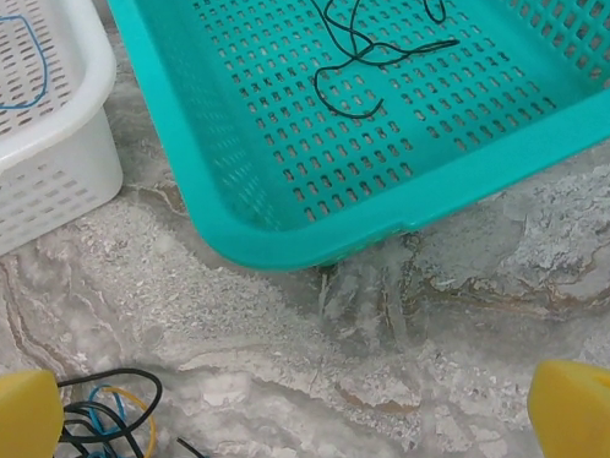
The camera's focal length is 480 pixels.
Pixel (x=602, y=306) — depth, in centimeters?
23.8 cm
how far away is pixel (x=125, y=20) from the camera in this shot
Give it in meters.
0.214 m
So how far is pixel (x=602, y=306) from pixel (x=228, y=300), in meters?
0.188 m
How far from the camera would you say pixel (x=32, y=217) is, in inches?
10.1 in
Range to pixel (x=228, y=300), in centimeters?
26.0 cm
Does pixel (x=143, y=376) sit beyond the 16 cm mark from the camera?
yes
